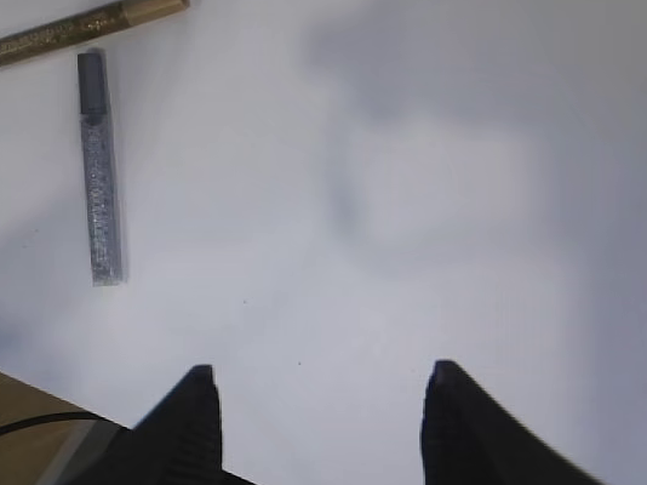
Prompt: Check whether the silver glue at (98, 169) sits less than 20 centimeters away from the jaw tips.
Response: No

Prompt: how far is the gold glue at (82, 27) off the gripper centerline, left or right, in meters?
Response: Left 0.124 meters

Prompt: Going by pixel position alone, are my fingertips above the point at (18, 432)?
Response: Yes

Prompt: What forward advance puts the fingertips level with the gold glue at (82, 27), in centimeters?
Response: About 25.5 centimeters

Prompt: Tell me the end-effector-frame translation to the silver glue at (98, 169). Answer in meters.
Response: Left 0.120 meters; down 0.023 meters; forward 0.233 meters

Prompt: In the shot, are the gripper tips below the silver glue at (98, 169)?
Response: Yes

